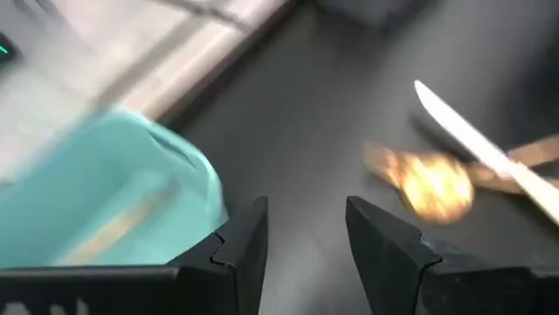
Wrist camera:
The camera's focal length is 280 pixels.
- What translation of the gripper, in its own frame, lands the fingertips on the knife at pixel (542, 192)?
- Right 0.184 metres / down 0.039 metres / forward 0.093 metres.
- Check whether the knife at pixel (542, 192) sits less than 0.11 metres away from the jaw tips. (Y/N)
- N.
